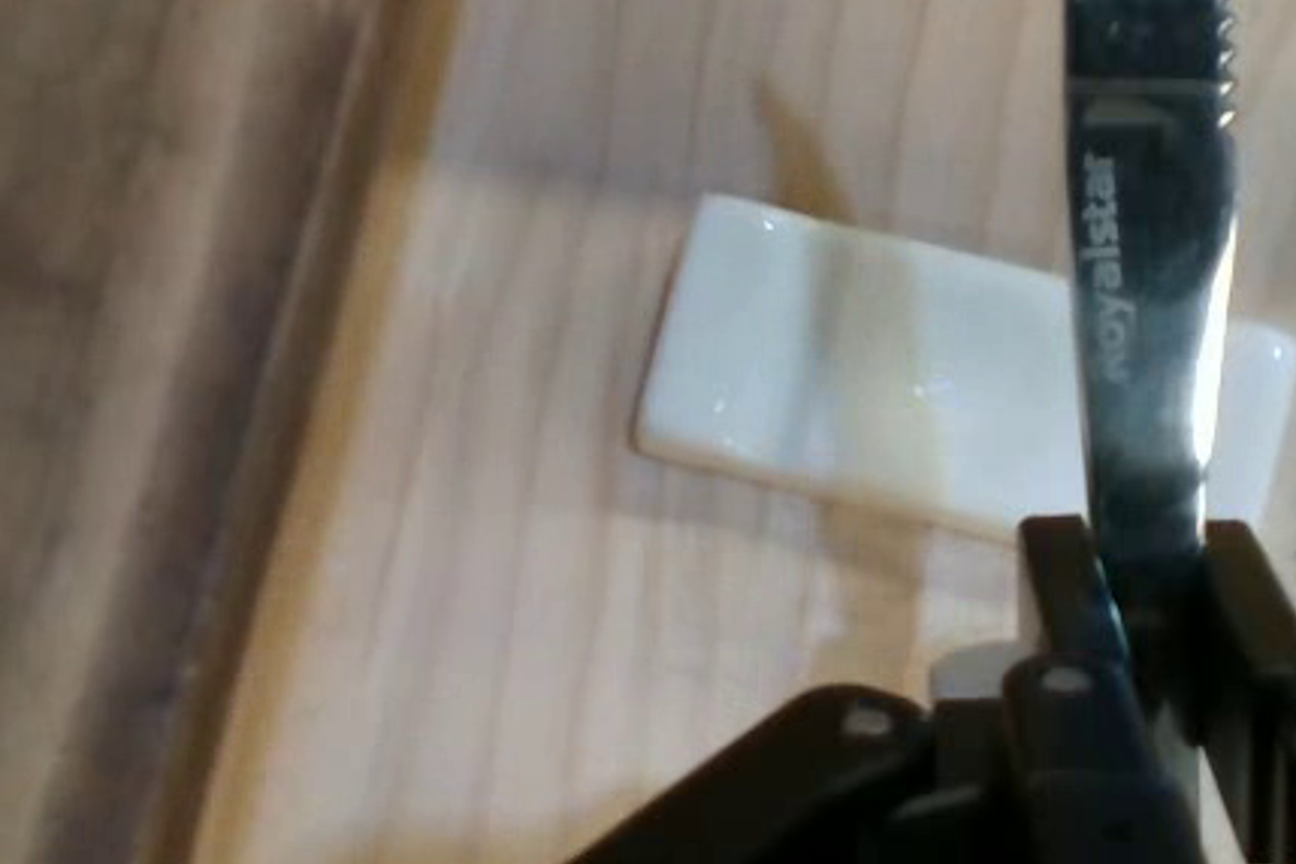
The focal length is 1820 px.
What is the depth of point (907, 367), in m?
0.312
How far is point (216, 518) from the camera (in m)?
0.206
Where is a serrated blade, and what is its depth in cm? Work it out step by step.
Location: (1149, 86)
Opposite edges: (1069, 115), (1229, 110)
Size in the image = √((1229 - 1069)² + (115 - 110)²) = 160 px
Actual size ≈ 1.4 cm
Distance from the camera = focal length × actual size / size in the image = 1820 × 1.4 / 160 = 15.9 cm
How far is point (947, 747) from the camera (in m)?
0.140
